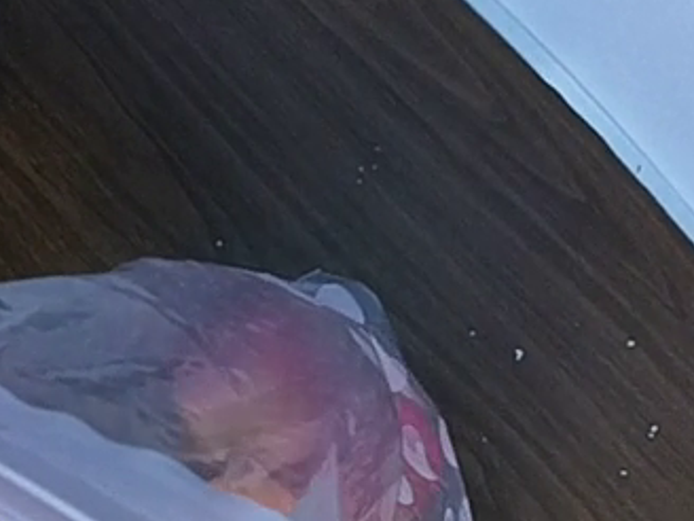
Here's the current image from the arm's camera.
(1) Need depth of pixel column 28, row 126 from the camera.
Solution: 0.352 metres.
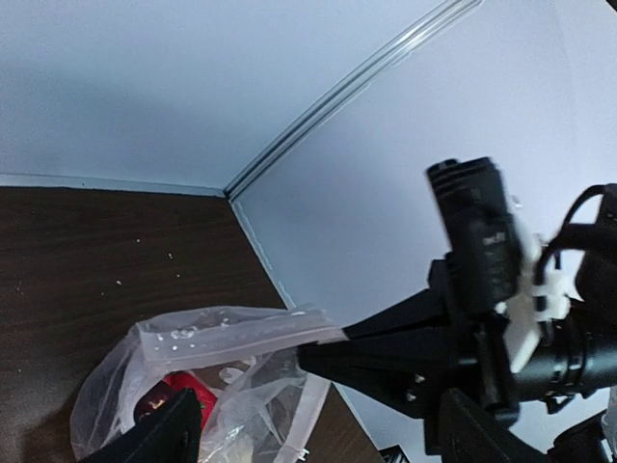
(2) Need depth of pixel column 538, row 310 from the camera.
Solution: 0.095 metres.
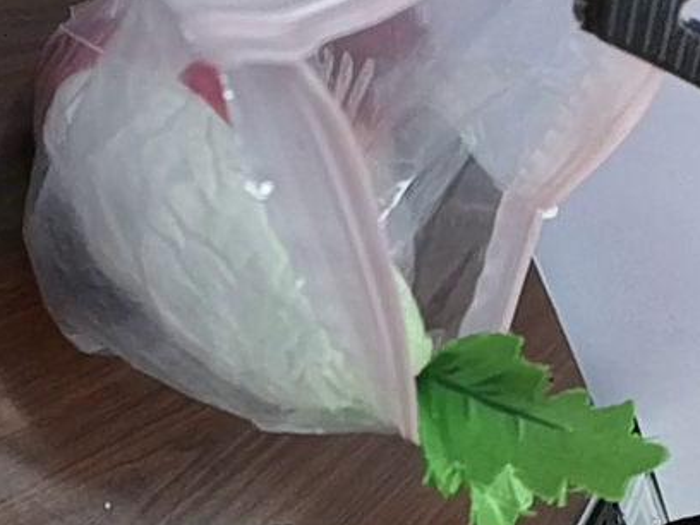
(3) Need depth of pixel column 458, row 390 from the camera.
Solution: 0.129 metres.
